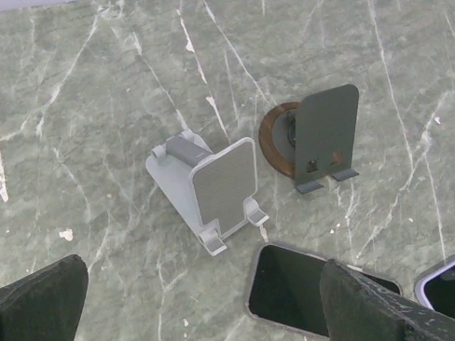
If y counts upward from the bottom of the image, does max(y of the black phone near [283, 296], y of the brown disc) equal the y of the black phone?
no
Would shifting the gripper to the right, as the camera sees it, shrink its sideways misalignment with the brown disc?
yes
